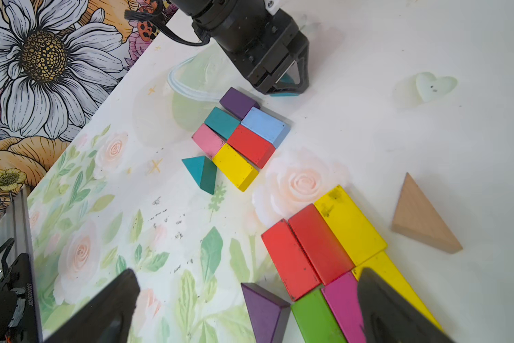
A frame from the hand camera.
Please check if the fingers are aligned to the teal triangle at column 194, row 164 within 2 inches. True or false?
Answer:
False.
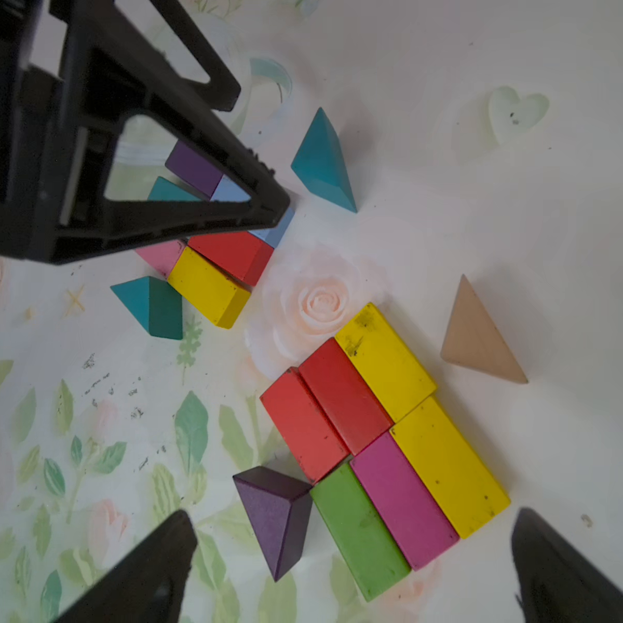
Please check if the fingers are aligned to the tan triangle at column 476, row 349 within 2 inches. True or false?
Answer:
False.
